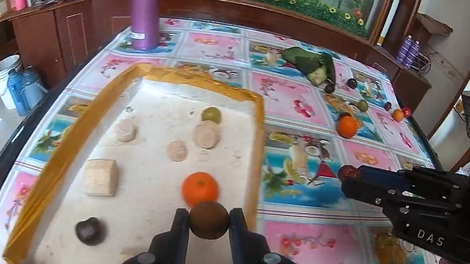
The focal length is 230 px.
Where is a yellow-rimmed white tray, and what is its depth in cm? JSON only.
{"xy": [165, 101], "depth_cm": 31.0}
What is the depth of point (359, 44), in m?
1.07
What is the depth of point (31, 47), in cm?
105.2
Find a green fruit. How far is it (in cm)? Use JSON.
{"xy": [212, 113], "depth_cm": 28.1}
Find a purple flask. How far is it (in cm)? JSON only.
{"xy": [142, 11], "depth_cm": 36.7}
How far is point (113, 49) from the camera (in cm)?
41.1
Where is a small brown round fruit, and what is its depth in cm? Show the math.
Pixel: (208, 218)
Edge pixels: (209, 201), (209, 239)
Size in pixels = 239 − 201 = 38 px
True size ≈ 2.0 cm
Depth = focal length × true size ÷ size in pixels = 230 × 2.0 ÷ 38 = 12.1 cm
